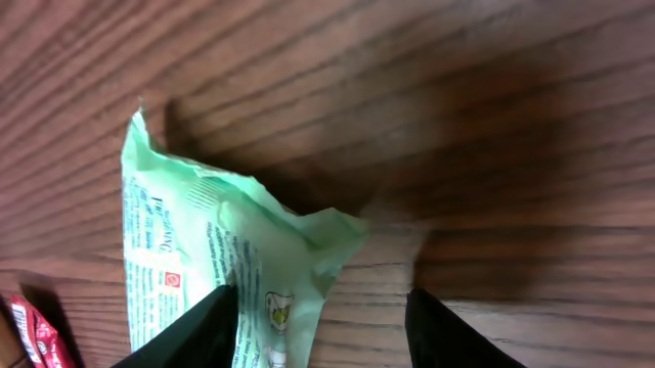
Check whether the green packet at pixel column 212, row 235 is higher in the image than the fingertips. yes
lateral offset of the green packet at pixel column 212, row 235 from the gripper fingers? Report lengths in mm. 32 mm left
